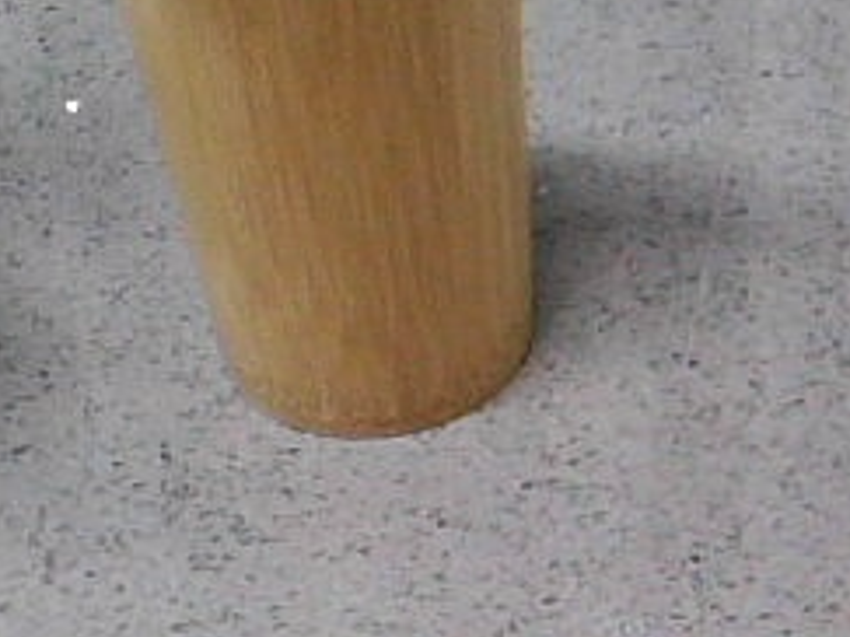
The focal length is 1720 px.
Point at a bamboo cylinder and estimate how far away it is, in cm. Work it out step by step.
Location: (330, 68)
Edges: (166, 155), (518, 51)
Span in pixels = √((518 - 166)² + (155 - 51)²) = 367 px
True span ≈ 7.8 cm
Depth = focal length · true span / span in pixels = 1720 · 7.8 / 367 = 36.6 cm
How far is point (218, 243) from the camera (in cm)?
37.7
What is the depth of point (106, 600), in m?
0.384
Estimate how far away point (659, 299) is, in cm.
45.2
